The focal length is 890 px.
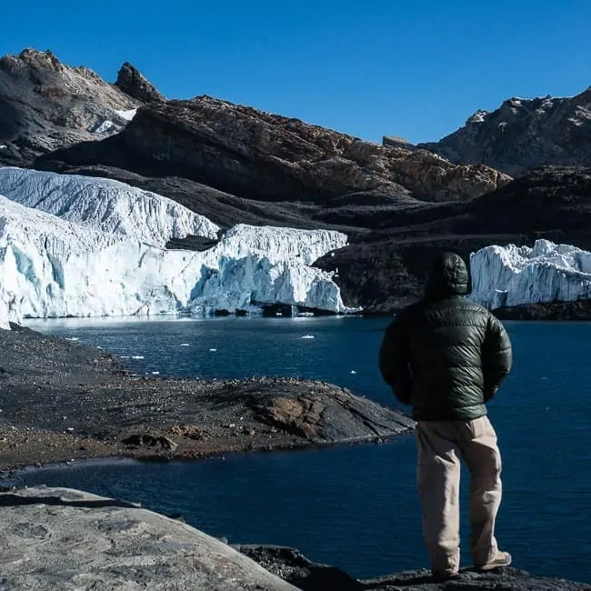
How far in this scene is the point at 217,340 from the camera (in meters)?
47.8

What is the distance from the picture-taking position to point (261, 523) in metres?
12.1

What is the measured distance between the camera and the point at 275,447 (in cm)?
1694

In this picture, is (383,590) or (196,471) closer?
(383,590)

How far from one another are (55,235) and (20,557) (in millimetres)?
59256

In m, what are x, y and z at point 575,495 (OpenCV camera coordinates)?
(4.26, 3.06, 13.56)

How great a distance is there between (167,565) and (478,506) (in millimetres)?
2091

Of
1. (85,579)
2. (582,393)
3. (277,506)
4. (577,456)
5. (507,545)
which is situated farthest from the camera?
(582,393)

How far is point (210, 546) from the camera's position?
512cm

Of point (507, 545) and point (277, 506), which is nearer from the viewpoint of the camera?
point (507, 545)

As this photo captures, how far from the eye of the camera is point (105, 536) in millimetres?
5137

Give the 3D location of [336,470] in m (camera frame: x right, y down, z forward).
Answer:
(0.71, 3.00, 15.26)

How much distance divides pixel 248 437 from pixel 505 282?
51.9 m

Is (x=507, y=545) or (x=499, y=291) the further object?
(x=499, y=291)

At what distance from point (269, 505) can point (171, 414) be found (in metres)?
6.16

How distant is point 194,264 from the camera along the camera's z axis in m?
72.6

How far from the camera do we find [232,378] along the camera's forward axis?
95.3ft

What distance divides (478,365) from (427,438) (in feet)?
1.87

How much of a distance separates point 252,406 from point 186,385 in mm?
5983

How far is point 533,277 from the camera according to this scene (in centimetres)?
6450

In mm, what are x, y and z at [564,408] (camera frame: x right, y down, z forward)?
(7052, 2971, 23359)

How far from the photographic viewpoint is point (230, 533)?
1157 centimetres

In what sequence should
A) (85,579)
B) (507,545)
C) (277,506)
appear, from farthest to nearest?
(277,506), (507,545), (85,579)
